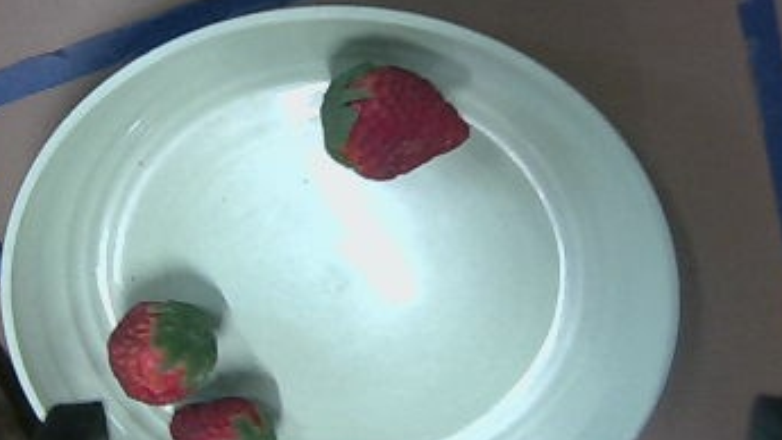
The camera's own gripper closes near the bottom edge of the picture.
[INFO] TCP lateral offset to the plate near (493, 307): right 3 centimetres
[INFO] the plate near (493, 307) depth along approach from the gripper tips: 16 centimetres
